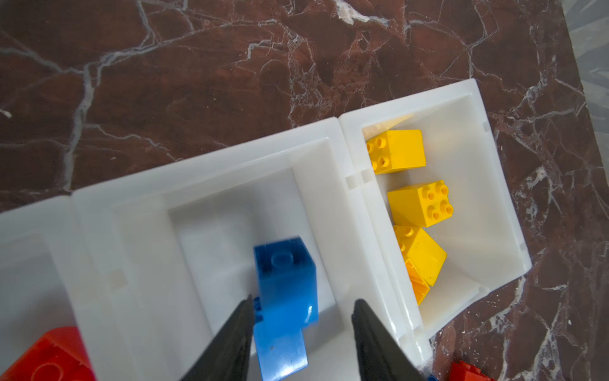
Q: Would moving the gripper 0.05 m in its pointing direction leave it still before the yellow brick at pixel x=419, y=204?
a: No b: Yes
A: b
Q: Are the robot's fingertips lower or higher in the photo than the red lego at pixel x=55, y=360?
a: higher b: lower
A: a
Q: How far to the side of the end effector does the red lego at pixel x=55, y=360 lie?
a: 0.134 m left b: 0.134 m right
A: a
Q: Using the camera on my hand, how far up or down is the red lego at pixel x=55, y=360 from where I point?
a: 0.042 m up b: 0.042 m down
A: b
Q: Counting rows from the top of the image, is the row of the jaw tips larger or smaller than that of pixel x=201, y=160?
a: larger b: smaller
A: a
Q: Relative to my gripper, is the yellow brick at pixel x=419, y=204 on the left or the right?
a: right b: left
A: a
